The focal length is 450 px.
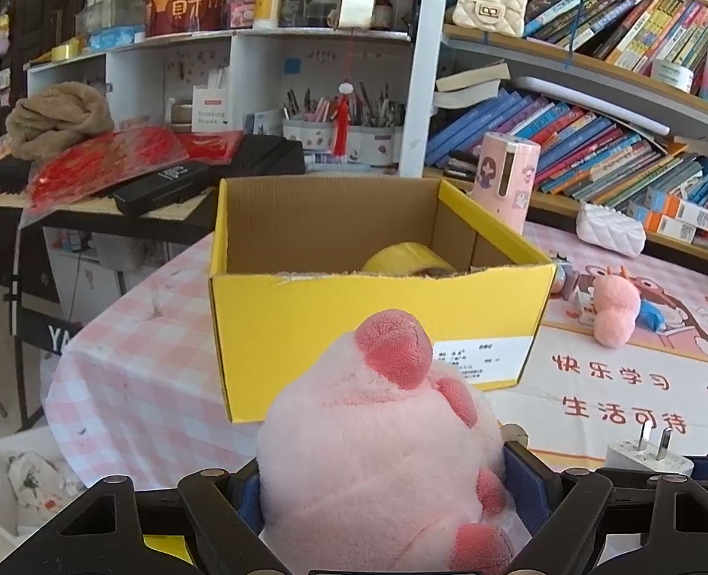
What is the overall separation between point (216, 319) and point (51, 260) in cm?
141.1

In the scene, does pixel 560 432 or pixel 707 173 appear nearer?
pixel 560 432

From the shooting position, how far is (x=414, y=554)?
8.6 cm

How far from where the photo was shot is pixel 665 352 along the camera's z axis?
1.397 ft

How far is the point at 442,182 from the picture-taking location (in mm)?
474

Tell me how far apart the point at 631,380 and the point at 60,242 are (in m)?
1.53

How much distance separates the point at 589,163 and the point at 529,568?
2.898 feet

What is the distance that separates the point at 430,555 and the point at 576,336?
417 millimetres

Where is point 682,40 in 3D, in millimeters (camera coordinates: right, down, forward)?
(603, -507, 588)

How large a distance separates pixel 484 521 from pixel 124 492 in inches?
3.42

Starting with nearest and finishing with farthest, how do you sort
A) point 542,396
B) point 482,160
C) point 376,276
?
point 376,276 < point 542,396 < point 482,160

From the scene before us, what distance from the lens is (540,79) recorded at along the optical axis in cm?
76.1

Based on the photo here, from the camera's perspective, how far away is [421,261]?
372mm

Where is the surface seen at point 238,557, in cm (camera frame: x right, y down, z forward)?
(-2.0, 4.3, 6.2)

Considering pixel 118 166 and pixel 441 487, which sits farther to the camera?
pixel 118 166

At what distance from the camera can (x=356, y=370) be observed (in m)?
0.11

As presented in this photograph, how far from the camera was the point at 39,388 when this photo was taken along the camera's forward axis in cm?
120.3

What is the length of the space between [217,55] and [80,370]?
3.371 ft

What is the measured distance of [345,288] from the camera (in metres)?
0.27

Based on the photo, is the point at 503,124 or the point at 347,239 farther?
the point at 503,124

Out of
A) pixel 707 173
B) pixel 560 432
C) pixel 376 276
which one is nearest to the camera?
pixel 376 276

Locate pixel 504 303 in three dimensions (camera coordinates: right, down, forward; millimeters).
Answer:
(106, 10, 305)

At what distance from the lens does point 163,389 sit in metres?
0.34
